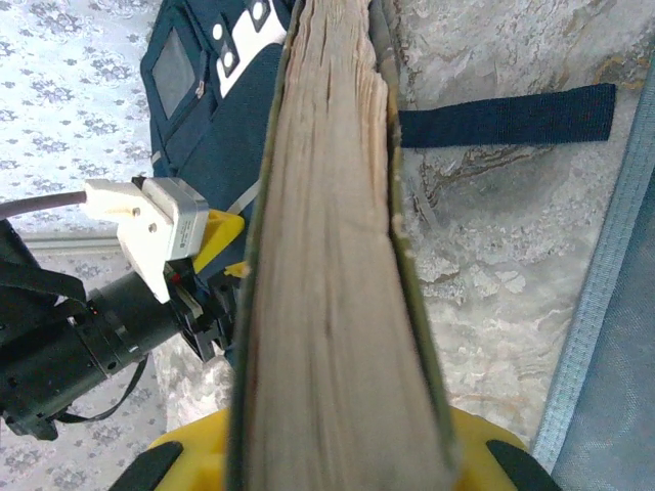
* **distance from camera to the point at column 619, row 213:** 17.4 centimetres
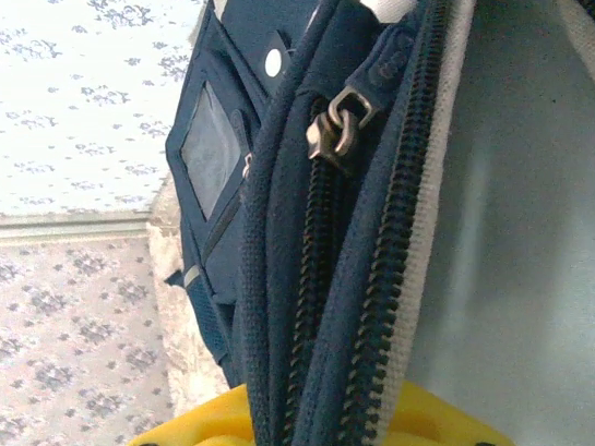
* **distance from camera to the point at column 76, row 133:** 49.6 centimetres
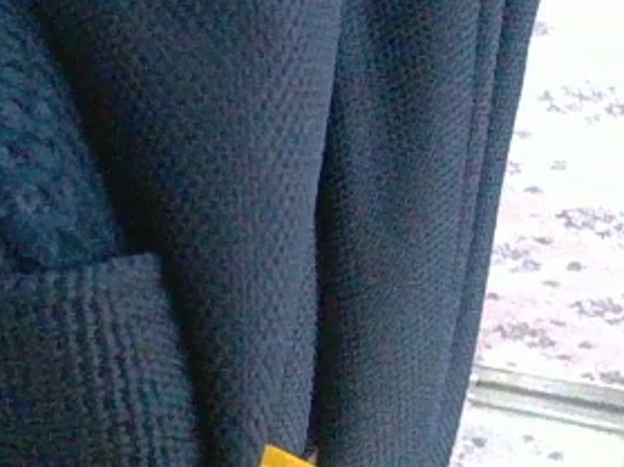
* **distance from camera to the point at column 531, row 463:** 86.1 centimetres
